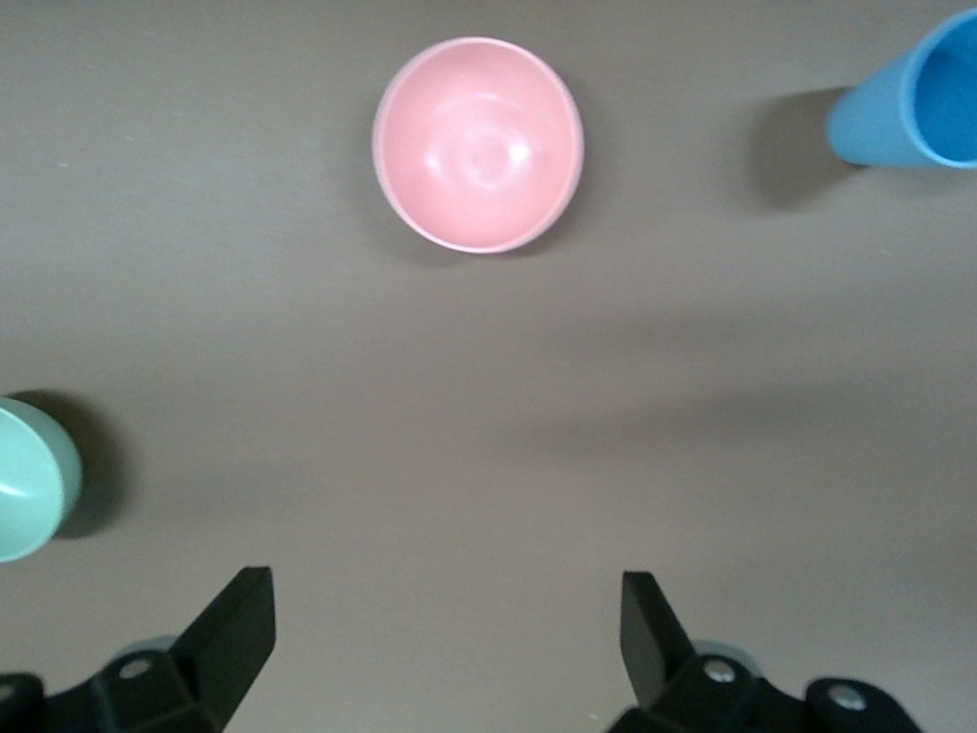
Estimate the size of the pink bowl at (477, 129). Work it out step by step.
Actual size ≈ 13.7 cm
Edges: (477, 38), (477, 252)
Apparent size = 252 - 38 = 214 px
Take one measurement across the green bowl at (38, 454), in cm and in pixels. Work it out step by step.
Actual size ≈ 10.6 cm
Edges: (41, 411), (41, 545)
Apparent size = 545 - 411 = 134 px
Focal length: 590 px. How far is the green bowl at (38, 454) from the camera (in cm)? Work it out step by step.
Distance = focal length · actual size / apparent size = 590 · 10.6 / 134 = 46.7 cm
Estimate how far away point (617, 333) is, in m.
0.466
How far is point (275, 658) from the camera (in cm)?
53.8
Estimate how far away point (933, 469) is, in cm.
48.4
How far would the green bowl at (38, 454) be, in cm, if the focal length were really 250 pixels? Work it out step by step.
Distance = focal length · actual size / apparent size = 250 · 10.6 / 134 = 19.8 cm
